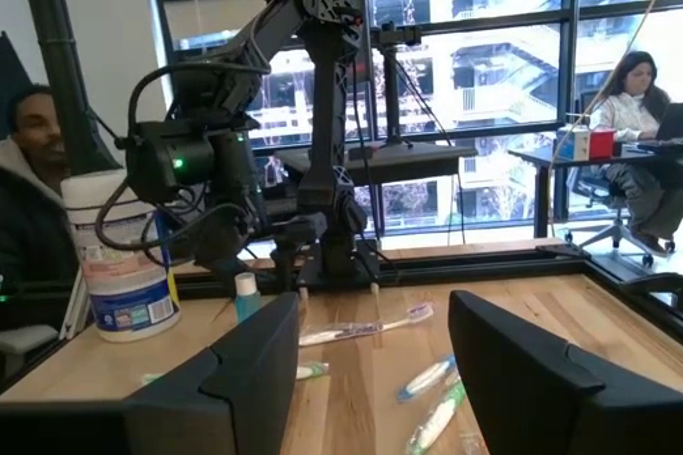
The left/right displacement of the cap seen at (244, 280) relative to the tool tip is 12.4 cm left.
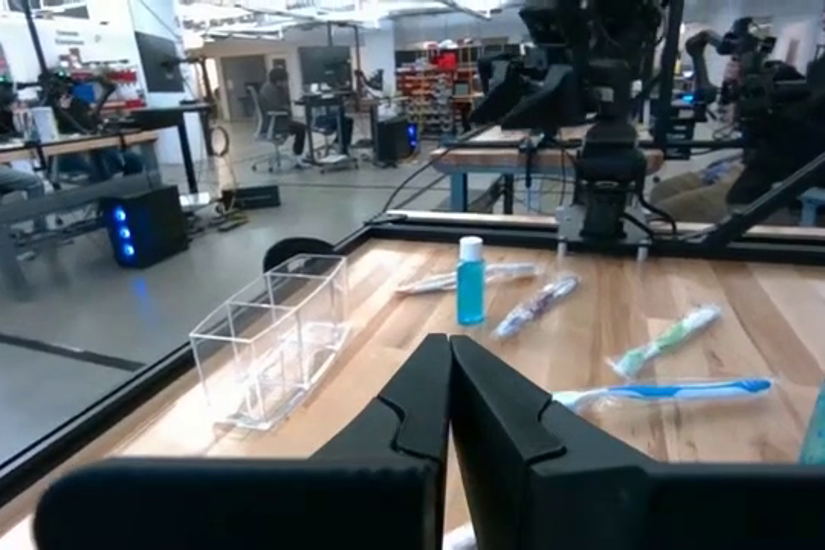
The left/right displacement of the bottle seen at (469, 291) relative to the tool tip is 5.5 cm right.
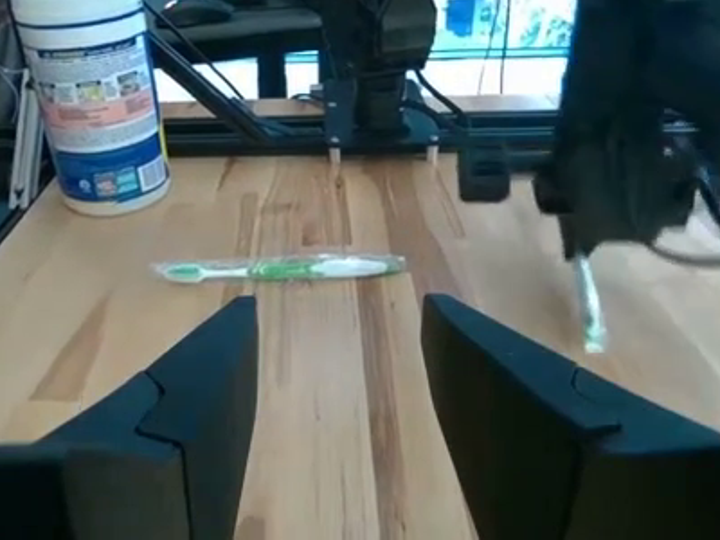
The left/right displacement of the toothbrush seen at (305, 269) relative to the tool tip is 0.2 cm left.
